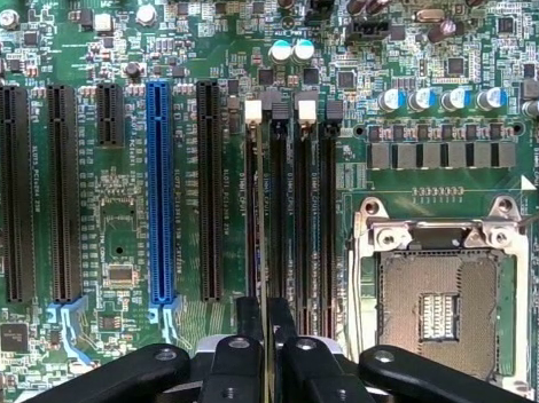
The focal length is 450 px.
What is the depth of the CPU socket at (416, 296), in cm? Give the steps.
True span: about 7.8 cm
Edge pixels: (348, 297), (529, 295)
Apparent span = sqrt((529 - 348)^2 + (297 - 295)^2) = 181 px
Depth = focal length * true span / apparent span = 450 * 7.8 / 181 = 19.4 cm
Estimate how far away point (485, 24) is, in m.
0.187
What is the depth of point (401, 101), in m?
0.183
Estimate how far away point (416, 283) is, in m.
0.190
